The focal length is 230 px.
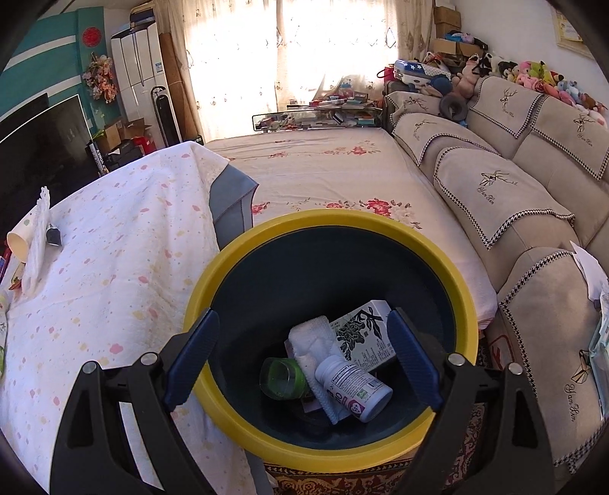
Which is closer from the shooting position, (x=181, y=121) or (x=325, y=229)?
(x=325, y=229)

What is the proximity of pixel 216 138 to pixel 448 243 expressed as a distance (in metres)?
2.608

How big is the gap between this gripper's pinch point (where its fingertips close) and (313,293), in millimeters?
165

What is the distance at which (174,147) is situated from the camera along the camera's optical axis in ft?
0.909

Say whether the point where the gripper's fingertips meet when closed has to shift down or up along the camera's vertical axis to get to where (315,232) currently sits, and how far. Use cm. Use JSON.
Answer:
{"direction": "up", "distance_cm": 5.4}

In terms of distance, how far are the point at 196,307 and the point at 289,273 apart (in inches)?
4.65

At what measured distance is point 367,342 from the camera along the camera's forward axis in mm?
246

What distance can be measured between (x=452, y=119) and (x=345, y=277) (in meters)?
1.860

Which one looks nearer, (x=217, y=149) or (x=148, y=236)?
(x=148, y=236)

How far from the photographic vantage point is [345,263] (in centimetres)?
26.3

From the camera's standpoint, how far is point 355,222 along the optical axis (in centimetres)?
23.8

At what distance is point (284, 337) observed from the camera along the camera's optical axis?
1.077ft

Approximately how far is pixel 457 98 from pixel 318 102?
1.375 meters

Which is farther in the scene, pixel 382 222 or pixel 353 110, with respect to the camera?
pixel 353 110

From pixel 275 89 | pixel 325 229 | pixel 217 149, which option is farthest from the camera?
pixel 275 89

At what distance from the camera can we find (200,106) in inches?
84.48

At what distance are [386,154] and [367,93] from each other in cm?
115.8

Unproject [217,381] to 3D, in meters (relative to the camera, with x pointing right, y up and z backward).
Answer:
(-0.062, -0.098, -0.145)

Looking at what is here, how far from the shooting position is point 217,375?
0.501ft

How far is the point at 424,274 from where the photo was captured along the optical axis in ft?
0.663

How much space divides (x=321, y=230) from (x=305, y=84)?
2.533m

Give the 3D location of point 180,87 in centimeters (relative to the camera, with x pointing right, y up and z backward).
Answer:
(-135.4, 180.2, -189.4)

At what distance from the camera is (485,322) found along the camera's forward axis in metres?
0.592

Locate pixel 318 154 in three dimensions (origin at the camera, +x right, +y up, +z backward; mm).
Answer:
(112, 666, -1549)

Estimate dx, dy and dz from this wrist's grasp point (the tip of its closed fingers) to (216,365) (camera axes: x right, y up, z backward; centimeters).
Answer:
(-6.9, -5.6, -3.2)

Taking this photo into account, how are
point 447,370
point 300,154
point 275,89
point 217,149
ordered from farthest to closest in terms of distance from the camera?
point 275,89, point 217,149, point 300,154, point 447,370

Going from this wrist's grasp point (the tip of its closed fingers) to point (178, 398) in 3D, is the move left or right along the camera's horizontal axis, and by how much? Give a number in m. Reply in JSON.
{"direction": "left", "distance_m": 0.045}
